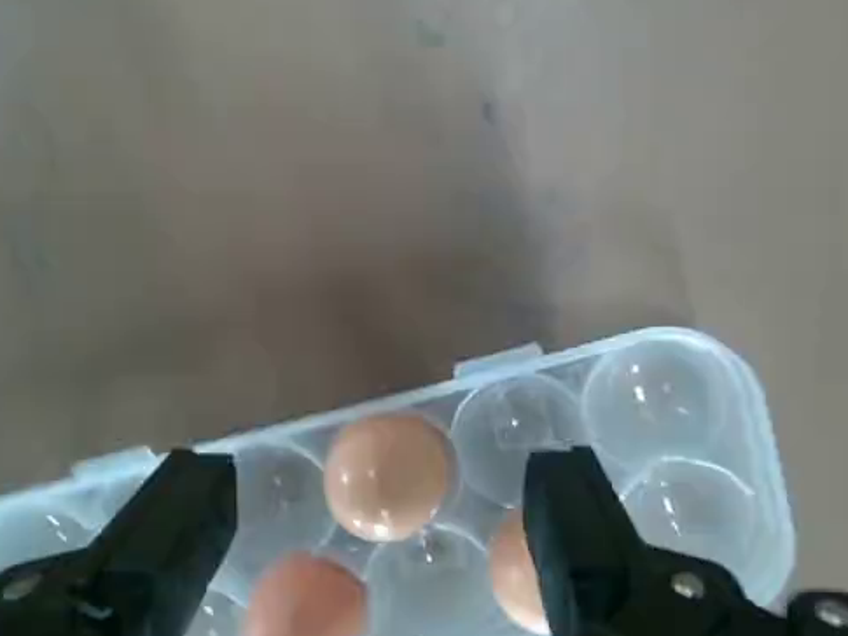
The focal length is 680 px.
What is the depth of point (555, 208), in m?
0.253
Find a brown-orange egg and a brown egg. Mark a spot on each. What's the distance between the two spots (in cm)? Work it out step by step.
Brown-orange egg: at (514, 579), depth ≈ 23.0 cm
Brown egg: at (385, 477), depth ≈ 22.2 cm
Gap in the image plane ≈ 5.8 cm
Depth gap = 23.0 − 22.2 = 0.8 cm
Total distance = √(gap in the image plane² + depth gap²) = √(5.8² + 0.8²) = 5.9 cm
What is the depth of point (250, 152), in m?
0.256
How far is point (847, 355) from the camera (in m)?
0.256
